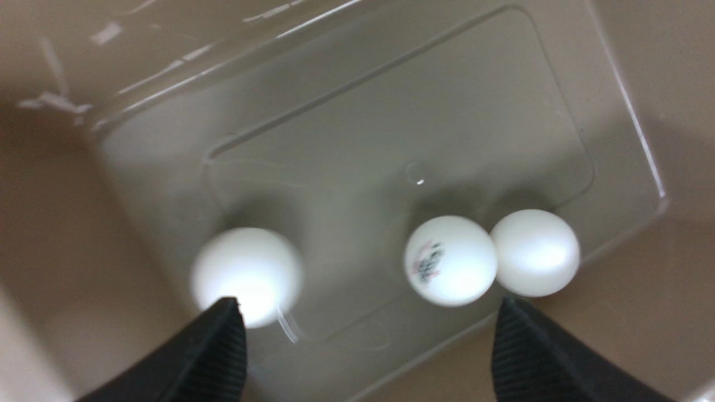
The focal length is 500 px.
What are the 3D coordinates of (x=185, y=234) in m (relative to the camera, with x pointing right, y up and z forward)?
(-0.074, -0.012, 0.213)

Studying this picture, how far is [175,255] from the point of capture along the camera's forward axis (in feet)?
0.695

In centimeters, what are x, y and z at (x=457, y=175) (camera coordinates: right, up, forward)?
(4.7, 1.6, 24.4)

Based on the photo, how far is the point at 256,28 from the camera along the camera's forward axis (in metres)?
0.213

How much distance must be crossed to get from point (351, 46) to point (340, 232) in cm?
8.4

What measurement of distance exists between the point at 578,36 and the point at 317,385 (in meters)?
0.215

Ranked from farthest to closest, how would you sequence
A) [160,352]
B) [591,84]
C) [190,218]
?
[591,84], [190,218], [160,352]

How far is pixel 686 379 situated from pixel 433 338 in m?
0.104

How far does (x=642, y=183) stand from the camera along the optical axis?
274 millimetres

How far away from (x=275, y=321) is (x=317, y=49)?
0.122 metres

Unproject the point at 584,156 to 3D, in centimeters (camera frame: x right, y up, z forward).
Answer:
(11.6, 2.6, 26.3)

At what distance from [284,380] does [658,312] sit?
0.162 metres

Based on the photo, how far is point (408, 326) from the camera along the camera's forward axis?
0.240 meters

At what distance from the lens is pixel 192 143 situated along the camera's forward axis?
211 millimetres

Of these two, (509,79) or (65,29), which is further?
(509,79)

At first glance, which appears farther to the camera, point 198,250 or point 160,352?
point 198,250

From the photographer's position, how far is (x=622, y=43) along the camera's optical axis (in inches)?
10.30

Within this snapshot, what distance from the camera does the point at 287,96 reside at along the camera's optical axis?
22.0 centimetres

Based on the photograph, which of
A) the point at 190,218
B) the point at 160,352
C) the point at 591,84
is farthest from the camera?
the point at 591,84

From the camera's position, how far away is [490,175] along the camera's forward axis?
9.78 inches

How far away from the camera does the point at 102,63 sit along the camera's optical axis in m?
0.194

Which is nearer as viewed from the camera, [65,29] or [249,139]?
[65,29]
